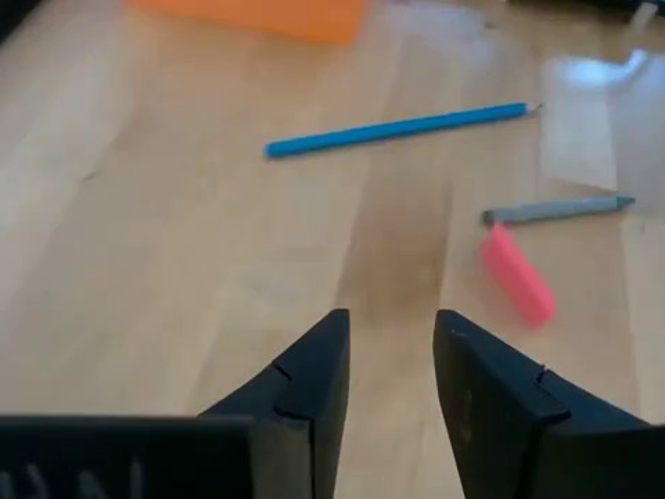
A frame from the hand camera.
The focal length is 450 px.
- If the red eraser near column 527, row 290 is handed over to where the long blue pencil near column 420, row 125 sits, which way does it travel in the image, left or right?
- left
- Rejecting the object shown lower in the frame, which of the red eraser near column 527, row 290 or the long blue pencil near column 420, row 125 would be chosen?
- the long blue pencil
